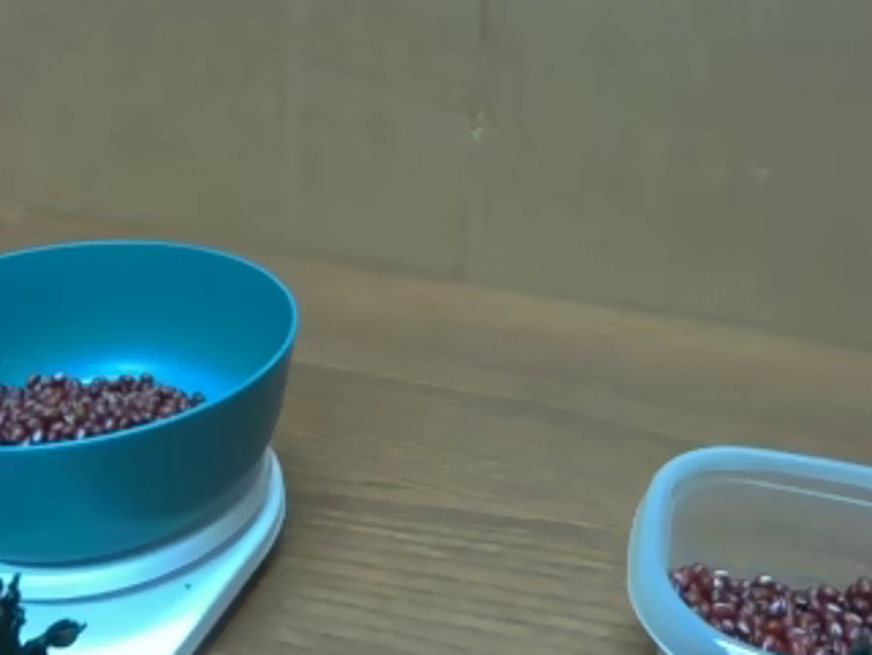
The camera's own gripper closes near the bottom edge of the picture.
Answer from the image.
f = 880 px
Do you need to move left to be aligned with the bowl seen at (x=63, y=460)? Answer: yes
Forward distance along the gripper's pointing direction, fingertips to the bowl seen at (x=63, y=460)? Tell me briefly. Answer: Around 15.1 cm forward.
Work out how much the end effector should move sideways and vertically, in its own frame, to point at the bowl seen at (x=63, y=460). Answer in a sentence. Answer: Aligning the claw with the bowl seen at (x=63, y=460) in the gripper's own frame takes 11.9 cm left and 8.3 cm down.
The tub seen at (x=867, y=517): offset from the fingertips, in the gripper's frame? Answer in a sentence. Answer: Measured from the fingertips in the gripper's own frame, the tub seen at (x=867, y=517) lies 15.6 cm right, 13.8 cm down and 19.7 cm forward.
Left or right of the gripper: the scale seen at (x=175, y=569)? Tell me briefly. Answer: Left!
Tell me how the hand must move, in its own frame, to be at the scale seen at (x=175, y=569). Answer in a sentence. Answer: Shift 10.1 cm left, 14.9 cm down and 17.8 cm forward.
